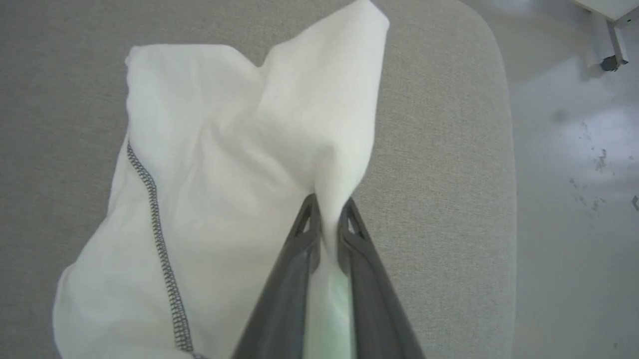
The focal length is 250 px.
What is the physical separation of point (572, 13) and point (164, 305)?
1564 mm

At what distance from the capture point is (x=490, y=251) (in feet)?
0.761

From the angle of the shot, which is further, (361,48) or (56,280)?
(56,280)

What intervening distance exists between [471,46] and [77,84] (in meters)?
0.389

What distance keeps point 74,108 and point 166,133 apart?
0.078 meters

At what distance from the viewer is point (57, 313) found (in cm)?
14.3

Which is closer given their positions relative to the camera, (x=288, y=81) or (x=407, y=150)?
(x=288, y=81)

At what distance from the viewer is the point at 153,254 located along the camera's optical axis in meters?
0.158

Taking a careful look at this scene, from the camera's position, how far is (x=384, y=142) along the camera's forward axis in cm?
22.3

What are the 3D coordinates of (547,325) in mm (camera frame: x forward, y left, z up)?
(569, -553, -355)

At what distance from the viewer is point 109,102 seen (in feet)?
0.570

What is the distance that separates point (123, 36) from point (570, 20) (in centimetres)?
146.4

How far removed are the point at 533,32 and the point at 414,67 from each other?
39.62 inches

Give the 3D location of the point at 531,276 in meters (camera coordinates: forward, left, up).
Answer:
(0.592, -0.525, -0.241)

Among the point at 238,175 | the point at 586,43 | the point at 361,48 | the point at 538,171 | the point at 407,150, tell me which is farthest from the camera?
the point at 586,43

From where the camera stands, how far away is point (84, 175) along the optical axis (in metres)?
0.163

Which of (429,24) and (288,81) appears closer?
(288,81)

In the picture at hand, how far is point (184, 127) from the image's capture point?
159 mm

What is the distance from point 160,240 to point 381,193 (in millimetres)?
168

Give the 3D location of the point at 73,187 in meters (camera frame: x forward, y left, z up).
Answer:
(0.160, 0.167, -0.005)

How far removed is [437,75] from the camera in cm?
25.9

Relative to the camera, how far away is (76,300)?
143 millimetres

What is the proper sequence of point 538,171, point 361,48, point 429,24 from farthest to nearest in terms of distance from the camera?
1. point 538,171
2. point 429,24
3. point 361,48
